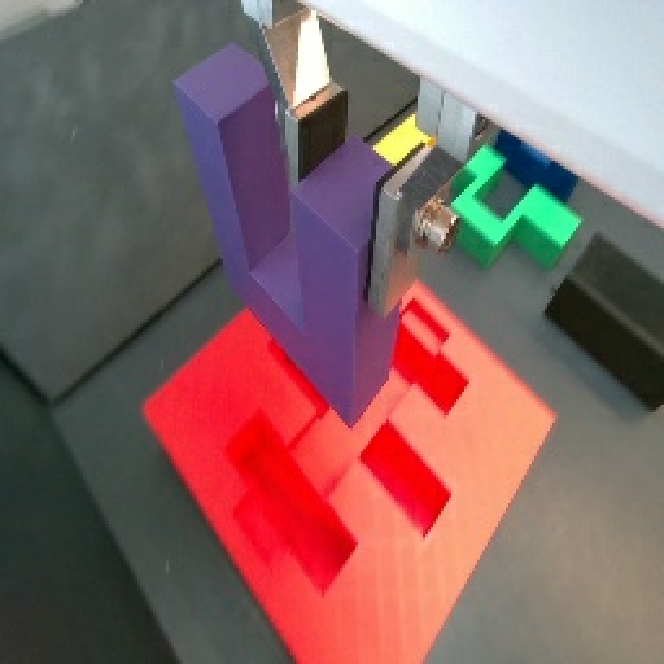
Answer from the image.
Operator: Which object, the surface at 37,60 or the surface at 354,322, has more distance to the camera?
Robot: The surface at 37,60
Operator: So how far away from us is the surface at 175,76 in this picture? Round it.
Robot: 0.39 m
Operator: Please tell me the depth of the surface at 657,229 as seen from the camera. Round it.
Robot: 0.49 m
Operator: What depth does the camera see the surface at 577,322 at? Round it.
Robot: 0.40 m
Operator: How far is the surface at 37,60 located from the surface at 657,229? Round it.
Robot: 0.66 m
Operator: camera to the surface at 418,289 distance pls
Round it.
Robot: 0.37 m
